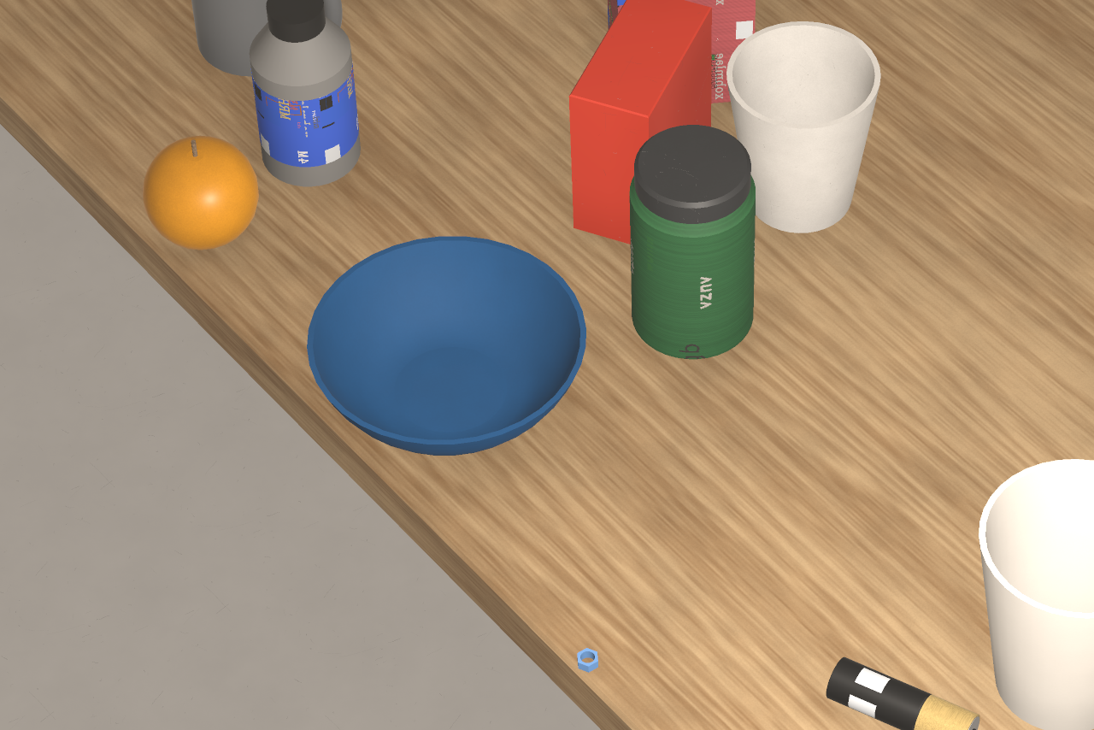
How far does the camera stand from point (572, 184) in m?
1.900

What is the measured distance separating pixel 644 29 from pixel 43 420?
1117 millimetres

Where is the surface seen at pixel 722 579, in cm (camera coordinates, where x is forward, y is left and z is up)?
(176.8, -8.5, -10.4)

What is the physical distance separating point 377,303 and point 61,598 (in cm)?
96.5

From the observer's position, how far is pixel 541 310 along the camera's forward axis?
6.083 feet

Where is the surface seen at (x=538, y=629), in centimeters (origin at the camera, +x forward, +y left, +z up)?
(175.1, 0.4, -12.7)

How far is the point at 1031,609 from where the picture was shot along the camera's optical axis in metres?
1.621

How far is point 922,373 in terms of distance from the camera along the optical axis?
185.1 centimetres

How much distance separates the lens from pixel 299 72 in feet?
6.212

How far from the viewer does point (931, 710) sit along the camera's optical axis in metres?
1.687

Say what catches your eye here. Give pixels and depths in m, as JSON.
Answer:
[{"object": "bottle", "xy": [304, 94], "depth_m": 1.900}, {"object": "box", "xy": [635, 103], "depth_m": 1.846}]

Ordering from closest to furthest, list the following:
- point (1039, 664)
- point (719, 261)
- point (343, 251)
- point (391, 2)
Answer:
point (1039, 664), point (719, 261), point (343, 251), point (391, 2)

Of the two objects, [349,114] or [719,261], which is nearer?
[719,261]

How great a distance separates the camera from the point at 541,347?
1.851 meters

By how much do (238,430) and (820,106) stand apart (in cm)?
103.6

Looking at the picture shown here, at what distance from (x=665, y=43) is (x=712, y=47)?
8.3 cm

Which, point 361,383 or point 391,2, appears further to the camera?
point 391,2

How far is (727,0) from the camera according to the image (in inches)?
75.87
